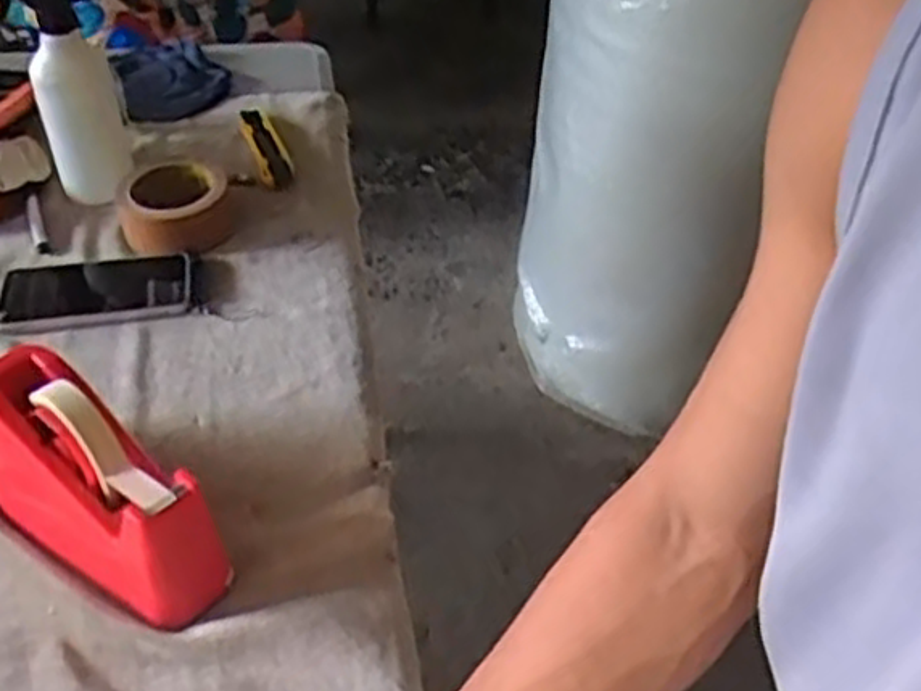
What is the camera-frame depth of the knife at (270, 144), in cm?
107.8
